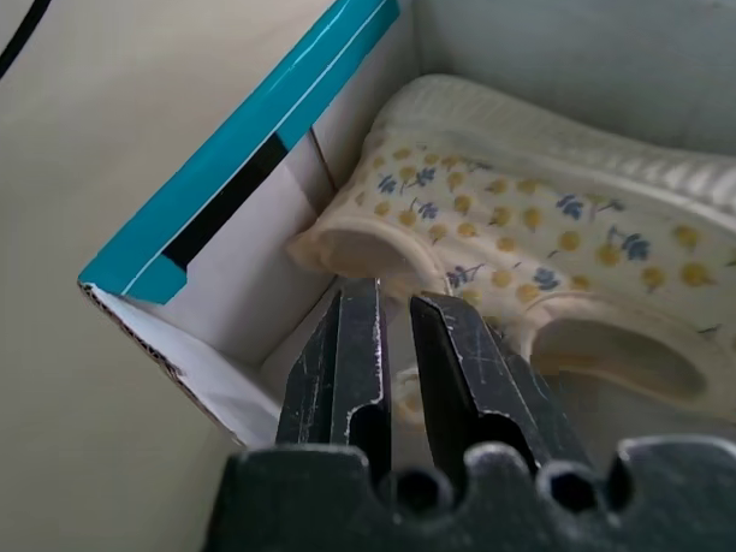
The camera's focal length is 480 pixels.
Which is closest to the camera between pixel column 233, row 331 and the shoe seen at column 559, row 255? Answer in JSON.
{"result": "shoe seen at column 559, row 255"}
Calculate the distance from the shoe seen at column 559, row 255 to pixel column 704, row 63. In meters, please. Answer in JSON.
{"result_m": 0.060}
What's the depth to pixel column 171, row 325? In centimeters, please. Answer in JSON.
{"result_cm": 13.7}
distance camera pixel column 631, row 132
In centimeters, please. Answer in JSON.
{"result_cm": 15.0}
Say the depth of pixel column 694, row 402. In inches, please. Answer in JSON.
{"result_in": 4.8}
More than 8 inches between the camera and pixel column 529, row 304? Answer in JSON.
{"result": false}
